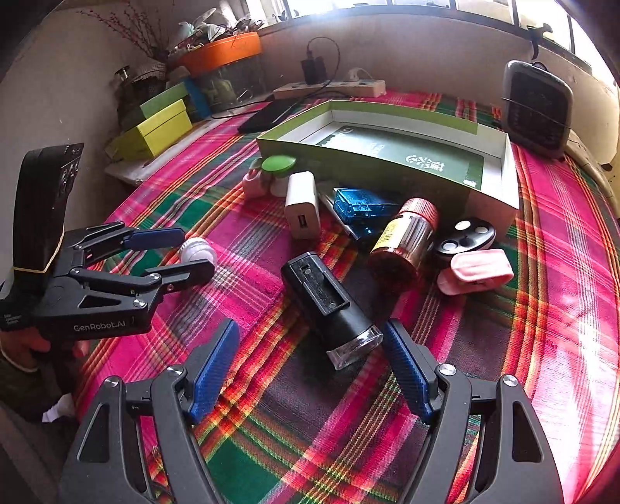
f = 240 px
Across the image, toward the white charger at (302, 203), which way does the green box at (457, 163) need to go? Left or right?
left
Hey, quick question: would the white charger be too wide for the gripper if the fingers open to 0.88 cm? True or false?
true
What horizontal direction, left or right, takes the pink clip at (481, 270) to the white charger in this picture?
left
In comparison to the pink clip, how is the green box at (457, 163) placed relative to the camera: closer or farther?
farther
Within the camera frame, is the green box at (457, 163) situated up or down from the pink clip?
up
